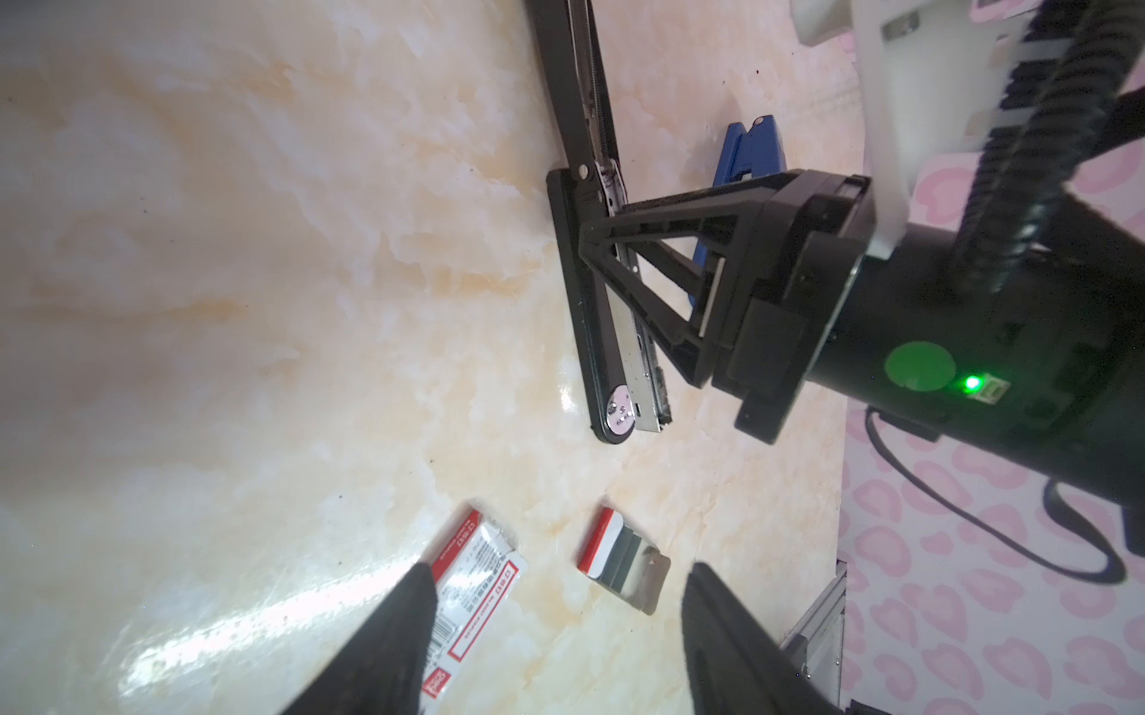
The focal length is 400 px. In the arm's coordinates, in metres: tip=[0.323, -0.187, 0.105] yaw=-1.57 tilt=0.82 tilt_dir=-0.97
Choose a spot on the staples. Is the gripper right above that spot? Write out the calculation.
Staples: at (633, 556)
Going straight down, the gripper lands at: (396, 480)
Error right in the image ~ 0.151 m
Error up in the image ~ -0.080 m
Image right, in the arm's axes = (cos(yaw), sin(yaw)) = (cos(-1.57), sin(-1.57)) = (0.001, -1.000)
Image up, in the arm's axes = (-sin(yaw), cos(yaw)) = (1.000, 0.001)
Move = error right * image right + error up * image up = 0.151 * (0.001, -1.000) + (-0.080) * (1.000, 0.001) = (-0.080, -0.151) m
Target = tip + move = (0.323, -0.187) + (-0.080, -0.151) = (0.243, -0.338) m
Distance to move = sqrt((-0.080)**2 + (-0.151)**2) = 0.171 m
Lined up (within 0.02 m)? 0.171 >= 0.02, so no
